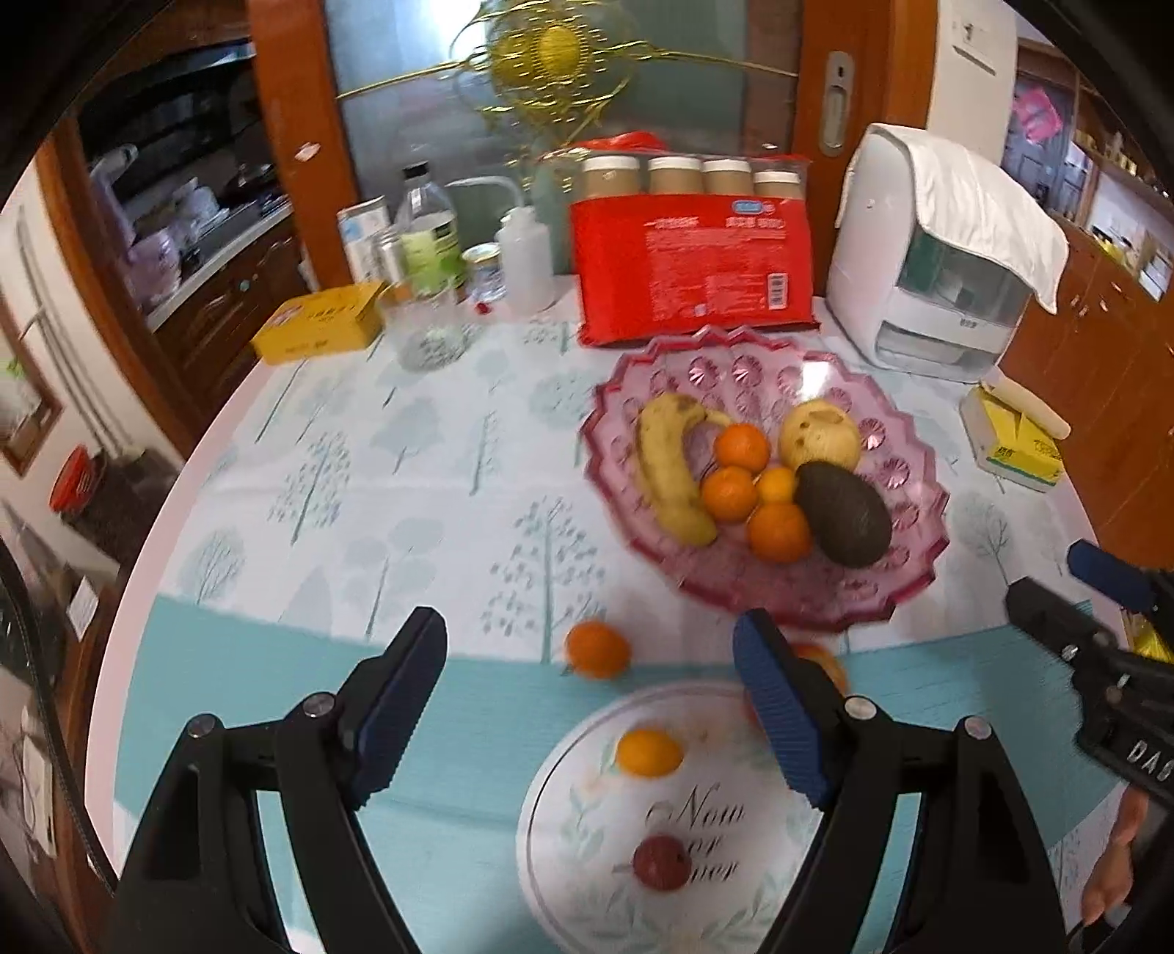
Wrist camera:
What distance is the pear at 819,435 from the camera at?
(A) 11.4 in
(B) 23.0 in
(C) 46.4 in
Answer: (A)
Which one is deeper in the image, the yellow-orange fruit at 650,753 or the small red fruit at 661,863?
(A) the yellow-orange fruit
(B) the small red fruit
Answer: (A)
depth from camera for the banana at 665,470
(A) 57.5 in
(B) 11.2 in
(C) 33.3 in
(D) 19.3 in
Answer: (B)
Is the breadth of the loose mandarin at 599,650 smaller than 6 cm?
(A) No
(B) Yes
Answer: (B)
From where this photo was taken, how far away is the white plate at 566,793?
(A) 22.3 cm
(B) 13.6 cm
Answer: (A)
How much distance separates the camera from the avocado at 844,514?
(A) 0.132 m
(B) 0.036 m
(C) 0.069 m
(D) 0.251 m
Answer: (D)
